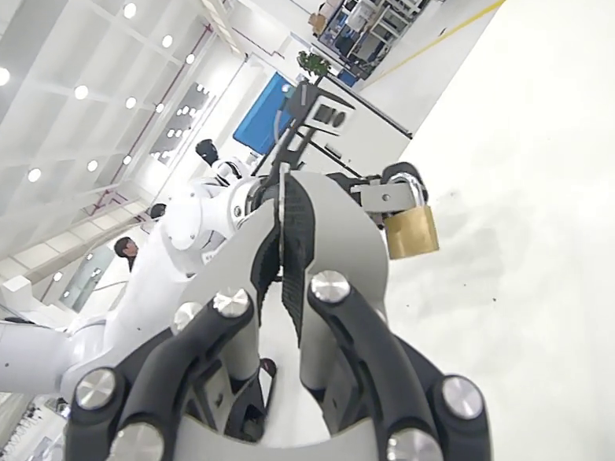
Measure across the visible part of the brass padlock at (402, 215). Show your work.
Real size: about 3.2 cm
Edges: (386, 218), (431, 210)
Size in pixels = sqrt((431 - 386)^2 + (218 - 210)^2) = 46 px
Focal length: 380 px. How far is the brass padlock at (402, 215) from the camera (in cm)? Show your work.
Distance = focal length * real size / size in pixels = 380 * 3.2 / 46 = 26.4 cm
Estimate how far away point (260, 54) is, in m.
6.27
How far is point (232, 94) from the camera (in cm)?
631.3
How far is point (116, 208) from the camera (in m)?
6.42
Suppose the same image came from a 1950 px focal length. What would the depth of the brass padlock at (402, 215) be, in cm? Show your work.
Distance = focal length * real size / size in pixels = 1950 * 3.2 / 46 = 135.7 cm
